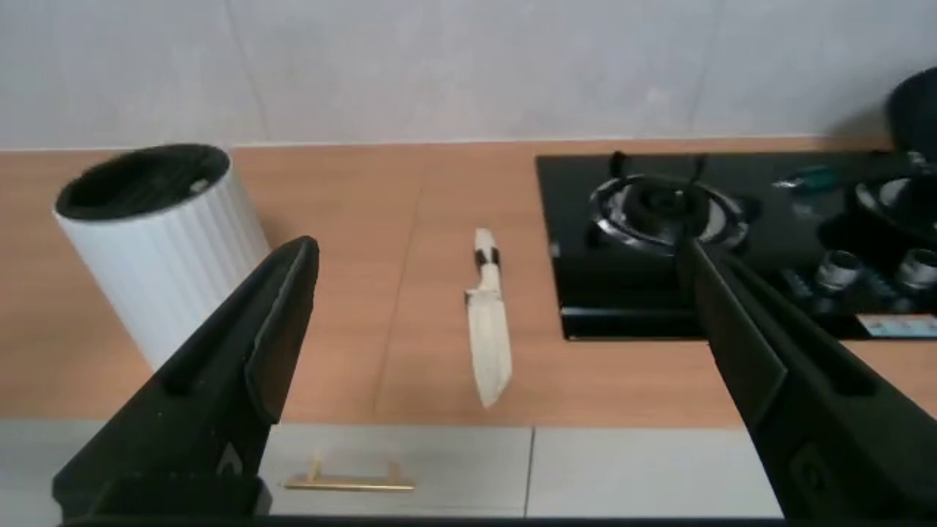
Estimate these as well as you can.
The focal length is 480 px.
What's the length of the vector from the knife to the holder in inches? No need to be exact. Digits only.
12

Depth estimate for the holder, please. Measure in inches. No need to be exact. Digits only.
15

